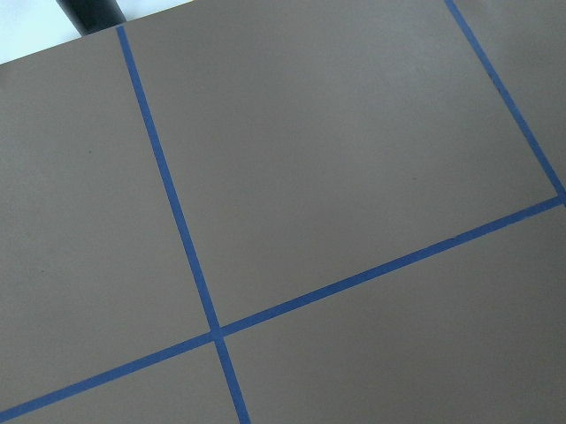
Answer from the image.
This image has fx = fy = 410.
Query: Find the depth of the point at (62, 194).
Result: approx. 46.2 cm
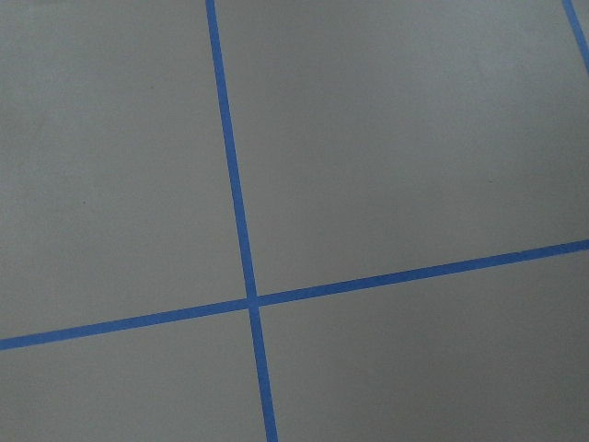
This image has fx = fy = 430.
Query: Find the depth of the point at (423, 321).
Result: approx. 41.5 cm
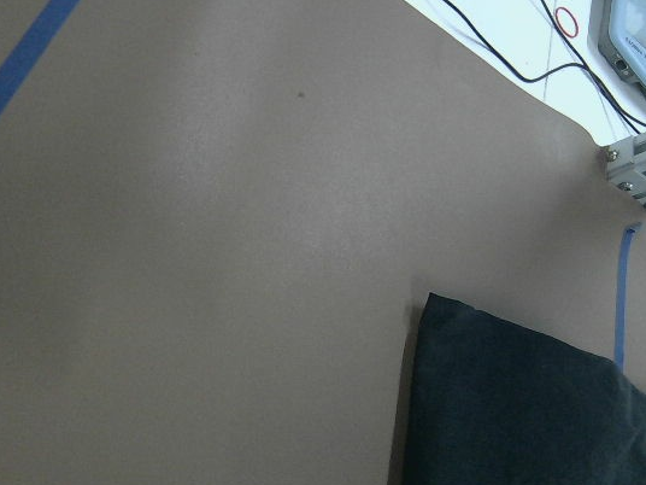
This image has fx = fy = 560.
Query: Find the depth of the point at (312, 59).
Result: approx. 32.1 cm
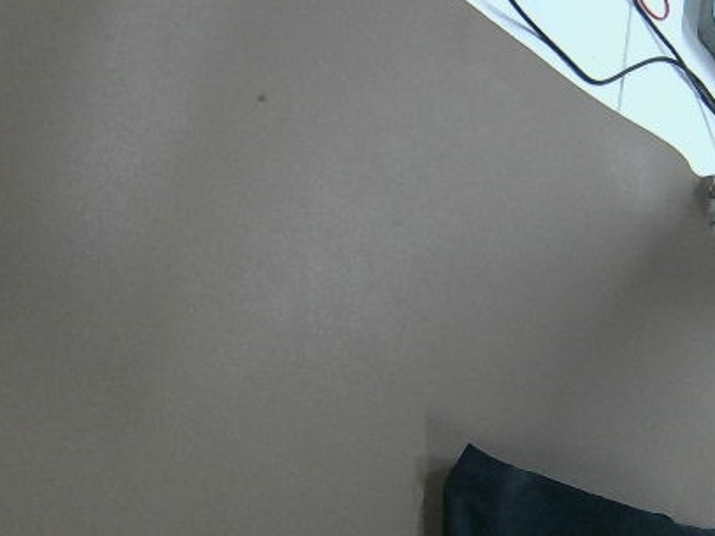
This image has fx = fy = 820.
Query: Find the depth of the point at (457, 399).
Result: approx. 31.8 cm
